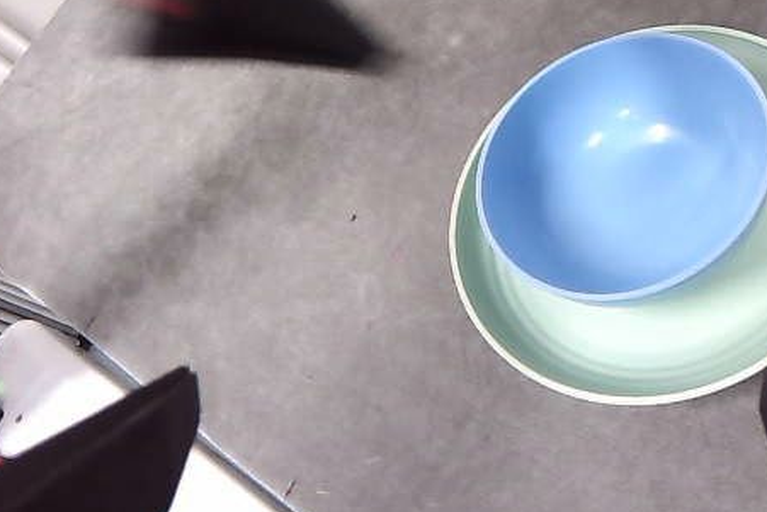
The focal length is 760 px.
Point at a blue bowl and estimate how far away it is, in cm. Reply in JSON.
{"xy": [626, 164], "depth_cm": 40.4}
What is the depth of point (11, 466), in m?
0.090
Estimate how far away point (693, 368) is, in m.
0.335
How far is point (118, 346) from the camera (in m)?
0.508
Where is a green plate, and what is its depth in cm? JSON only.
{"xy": [679, 344], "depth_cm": 34.8}
